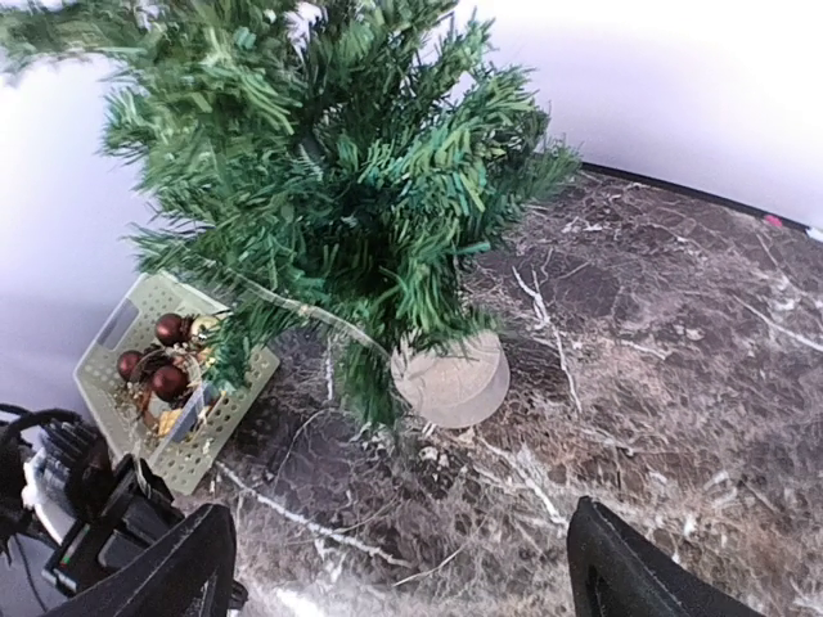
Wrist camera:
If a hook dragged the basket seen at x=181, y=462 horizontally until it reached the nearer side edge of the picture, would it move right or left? Left.
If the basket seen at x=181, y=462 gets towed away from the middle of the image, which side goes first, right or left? Left.
